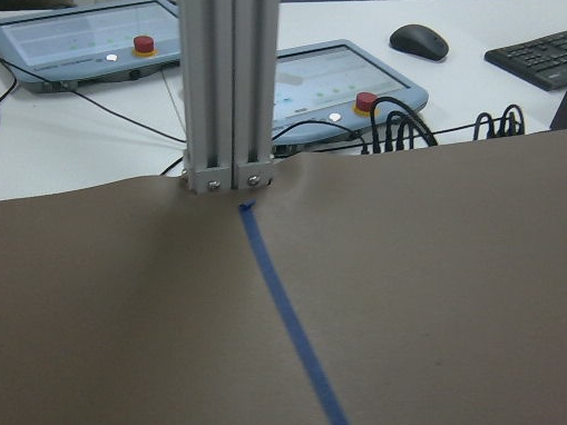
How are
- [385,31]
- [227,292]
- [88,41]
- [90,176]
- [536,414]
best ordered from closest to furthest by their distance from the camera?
[536,414] < [227,292] < [90,176] < [88,41] < [385,31]

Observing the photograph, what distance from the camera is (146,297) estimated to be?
1.036 feet

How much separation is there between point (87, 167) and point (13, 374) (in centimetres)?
29.2

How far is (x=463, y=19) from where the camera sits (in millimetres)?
905

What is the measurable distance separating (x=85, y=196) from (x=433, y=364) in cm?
26.5

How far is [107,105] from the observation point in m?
0.62

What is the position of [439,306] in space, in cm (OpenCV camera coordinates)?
(10.0, 6.0, 32.7)

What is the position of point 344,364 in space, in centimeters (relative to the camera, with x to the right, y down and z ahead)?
(3.5, 8.7, 29.2)

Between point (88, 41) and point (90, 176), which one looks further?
point (88, 41)

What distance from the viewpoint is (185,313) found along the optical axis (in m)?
0.31

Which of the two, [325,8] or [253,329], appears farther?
[325,8]

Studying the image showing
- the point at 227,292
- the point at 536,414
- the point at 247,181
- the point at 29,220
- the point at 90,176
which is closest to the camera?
the point at 536,414

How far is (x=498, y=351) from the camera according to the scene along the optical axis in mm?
305

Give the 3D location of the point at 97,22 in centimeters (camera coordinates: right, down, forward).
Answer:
(-26.3, -26.9, 74.3)

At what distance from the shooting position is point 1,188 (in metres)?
0.49

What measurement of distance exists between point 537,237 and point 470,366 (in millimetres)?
137

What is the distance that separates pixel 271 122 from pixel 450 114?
0.38 m

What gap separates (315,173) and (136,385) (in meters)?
0.22

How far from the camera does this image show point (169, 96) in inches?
25.30

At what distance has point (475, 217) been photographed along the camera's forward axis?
39.4 cm

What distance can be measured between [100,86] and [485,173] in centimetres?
47.5

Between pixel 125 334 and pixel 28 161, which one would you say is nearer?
pixel 125 334

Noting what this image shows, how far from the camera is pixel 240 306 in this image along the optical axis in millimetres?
316
